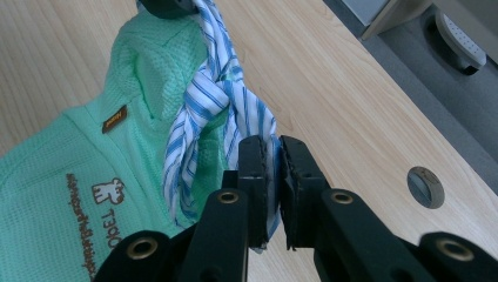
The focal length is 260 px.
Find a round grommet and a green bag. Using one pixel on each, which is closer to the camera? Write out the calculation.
Round grommet: pixel (426, 187), depth: about 28.4 cm
Green bag: pixel (64, 170), depth: about 19.9 cm
Compare the depths: 19.9 < 28.4
Closer: green bag
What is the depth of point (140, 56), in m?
0.142
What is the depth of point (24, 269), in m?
0.170
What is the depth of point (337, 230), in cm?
6.1
